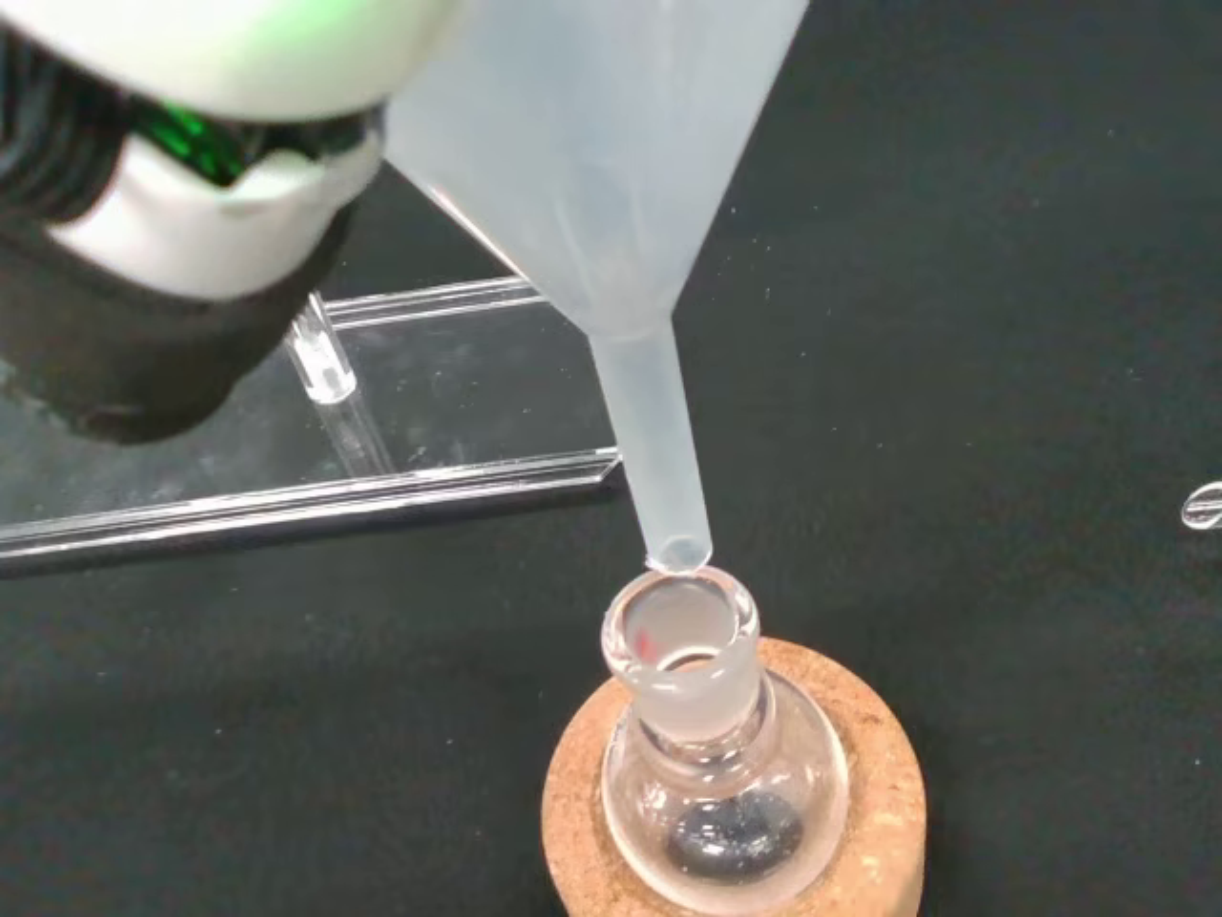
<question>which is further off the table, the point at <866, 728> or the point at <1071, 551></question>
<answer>The point at <866, 728>.</answer>
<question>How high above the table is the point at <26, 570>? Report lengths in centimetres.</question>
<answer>0.0cm.</answer>
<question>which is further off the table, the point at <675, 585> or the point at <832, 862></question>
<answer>The point at <675, 585>.</answer>
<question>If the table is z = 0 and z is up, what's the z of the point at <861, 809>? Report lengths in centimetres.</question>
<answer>2.9cm.</answer>
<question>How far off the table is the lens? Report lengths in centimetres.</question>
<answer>25.0cm.</answer>
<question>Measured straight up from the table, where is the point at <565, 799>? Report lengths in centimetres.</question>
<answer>3.0cm.</answer>
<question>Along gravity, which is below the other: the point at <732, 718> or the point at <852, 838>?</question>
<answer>The point at <852, 838>.</answer>
